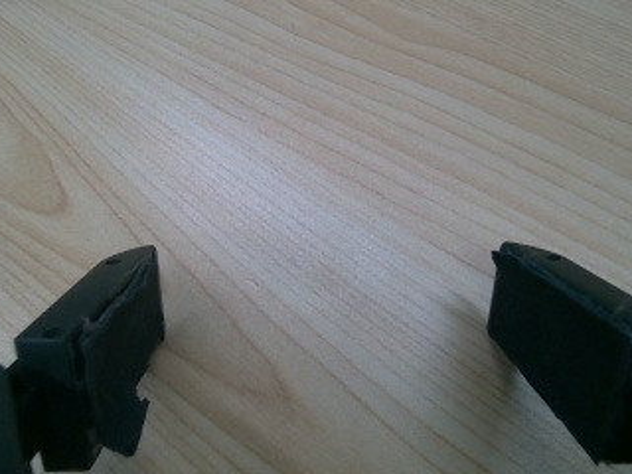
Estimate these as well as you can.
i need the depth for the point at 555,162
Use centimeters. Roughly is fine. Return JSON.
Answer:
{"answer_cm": 13}
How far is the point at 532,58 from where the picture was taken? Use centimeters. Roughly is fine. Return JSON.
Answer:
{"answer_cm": 15}
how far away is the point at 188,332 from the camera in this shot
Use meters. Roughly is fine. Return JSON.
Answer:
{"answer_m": 0.10}
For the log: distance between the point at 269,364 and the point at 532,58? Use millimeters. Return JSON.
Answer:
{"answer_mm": 137}
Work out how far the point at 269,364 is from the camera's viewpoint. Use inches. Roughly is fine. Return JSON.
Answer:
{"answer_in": 4}
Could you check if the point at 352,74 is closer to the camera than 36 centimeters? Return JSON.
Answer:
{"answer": true}
